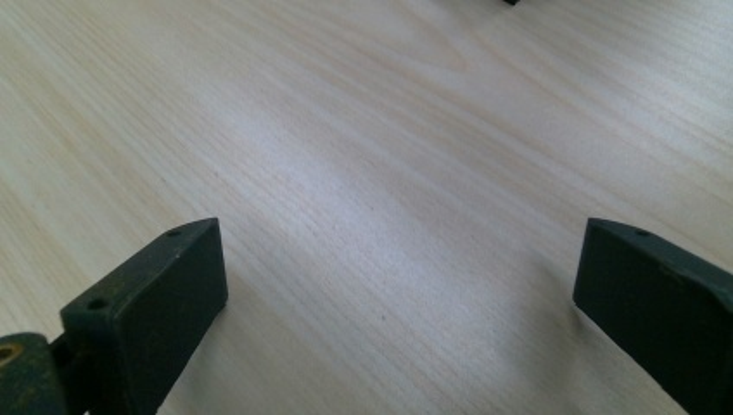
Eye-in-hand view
What's the depth to the point at (624, 118)? Report lengths in millimetres. Use a full sentence.
The scene depth at the point at (624, 118) is 160 millimetres.
Depth reading at the point at (305, 52)? Report lengths in millimetres. Use a full sentence.
The point at (305, 52) appears at a camera distance of 175 millimetres.
I want the one farther from the camera, the point at (242, 87) or the point at (66, 251). Use a full sentence.
In terms of distance to the camera, between the point at (242, 87) and the point at (66, 251) the larger belongs to the point at (242, 87).
